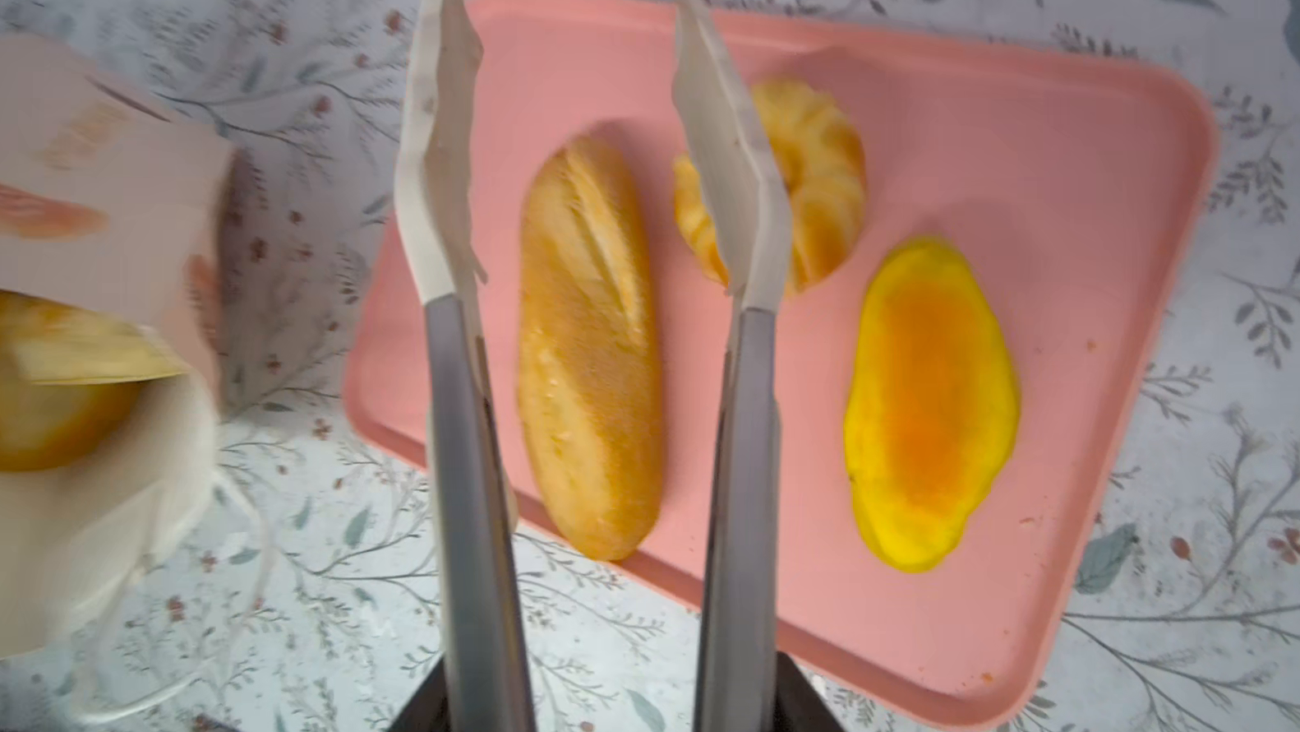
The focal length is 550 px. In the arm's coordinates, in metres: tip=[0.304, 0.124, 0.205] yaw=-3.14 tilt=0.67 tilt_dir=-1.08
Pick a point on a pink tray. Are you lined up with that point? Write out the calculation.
Pink tray: at (1042, 156)
Spot straight below the gripper: (611, 682)
Gap right in the image ≈ 0.130 m
Gap up in the image ≈ 0.152 m
Image right, in the arm's axes = (cos(yaw), sin(yaw)) = (cos(-3.14), sin(-3.14)) = (-1.000, -0.002)
Image up, in the arm's axes = (-sin(yaw), cos(yaw)) = (0.002, -1.000)
Move = gap right * image right + gap up * image up = 0.130 * (-1.000, -0.002) + 0.152 * (0.002, -1.000) = (-0.130, -0.152) m
New position = tip + move = (0.304, 0.124) + (-0.130, -0.152) = (0.174, -0.028) m
Length of the move = sqrt((-0.130)^2 + (-0.152)^2) = 0.200 m
Lined up (within 0.02 m)? 0.200 >= 0.02, so no
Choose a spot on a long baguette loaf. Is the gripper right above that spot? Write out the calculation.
Long baguette loaf: at (587, 310)
Spot straight below the gripper: (611, 682)
Gap right in the image ≈ -0.063 m
Gap up in the image ≈ 0.092 m
Image right, in the arm's axes = (cos(yaw), sin(yaw)) = (cos(-3.14), sin(-3.14)) = (-1.000, -0.002)
Image up, in the arm's axes = (-sin(yaw), cos(yaw)) = (0.002, -1.000)
Move = gap right * image right + gap up * image up = -0.063 * (-1.000, -0.002) + 0.092 * (0.002, -1.000) = (0.063, -0.092) m
New position = tip + move = (0.304, 0.124) + (0.063, -0.092) = (0.367, 0.032) m
Length of the move = sqrt(0.063^2 + (-0.092)^2) = 0.112 m
Lined up (within 0.02 m)? 0.112 >= 0.02, so no
